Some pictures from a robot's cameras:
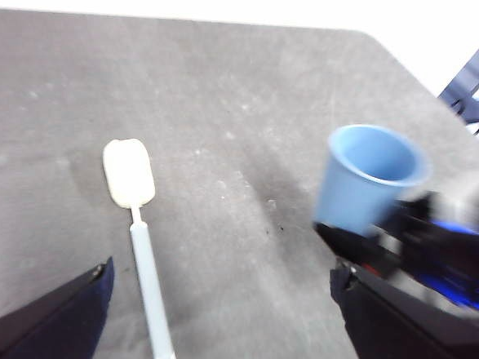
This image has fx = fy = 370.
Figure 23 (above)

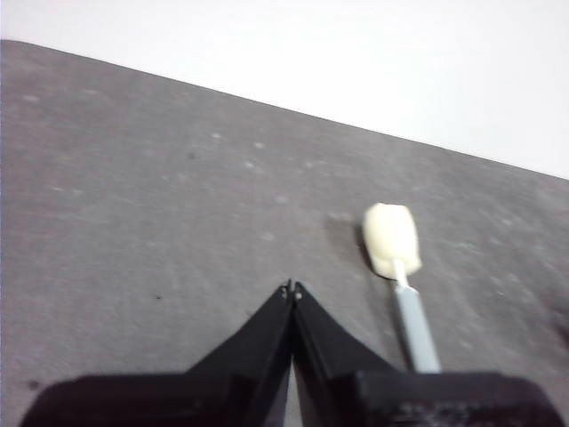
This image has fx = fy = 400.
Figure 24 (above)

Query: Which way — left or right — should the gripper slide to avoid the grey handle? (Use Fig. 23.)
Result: right
